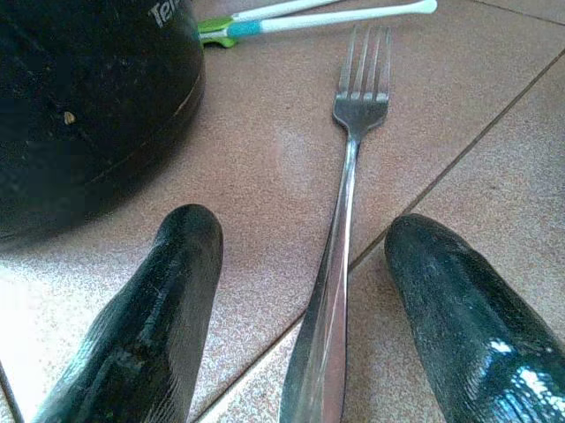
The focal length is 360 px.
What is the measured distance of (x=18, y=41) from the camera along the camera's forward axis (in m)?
0.09

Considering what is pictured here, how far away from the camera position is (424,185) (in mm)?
132

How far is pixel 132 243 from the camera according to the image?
0.13 m

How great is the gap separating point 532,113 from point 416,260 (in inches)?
4.37

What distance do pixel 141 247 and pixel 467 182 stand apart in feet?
0.41

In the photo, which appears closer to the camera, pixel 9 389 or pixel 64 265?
pixel 9 389

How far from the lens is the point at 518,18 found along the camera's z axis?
7.63 inches

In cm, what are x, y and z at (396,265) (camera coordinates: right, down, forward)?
(3.1, 1.6, 9.8)

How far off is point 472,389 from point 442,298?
0.02 meters

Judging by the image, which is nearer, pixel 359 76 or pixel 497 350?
pixel 497 350

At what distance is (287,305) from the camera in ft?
0.37

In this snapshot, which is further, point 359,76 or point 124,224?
point 359,76

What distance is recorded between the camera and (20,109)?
0.305ft

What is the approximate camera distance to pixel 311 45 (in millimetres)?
197

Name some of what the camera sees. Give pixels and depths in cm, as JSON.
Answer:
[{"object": "slim silver metal fork", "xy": [340, 263], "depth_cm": 11.5}]

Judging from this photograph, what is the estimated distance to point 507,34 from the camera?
185 mm

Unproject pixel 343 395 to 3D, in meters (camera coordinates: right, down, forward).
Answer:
(0.016, 0.050, 0.094)
